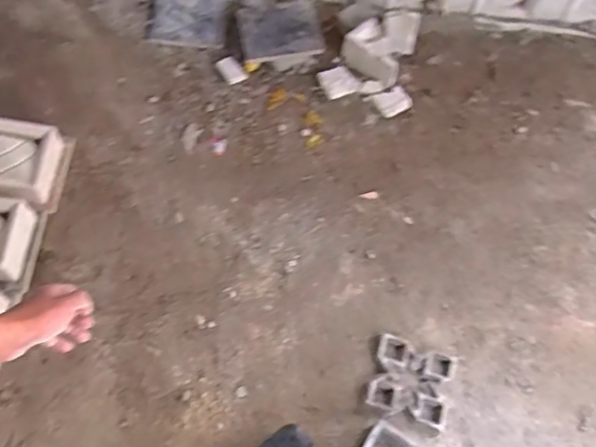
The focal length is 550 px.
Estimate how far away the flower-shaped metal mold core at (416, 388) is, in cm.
138.2
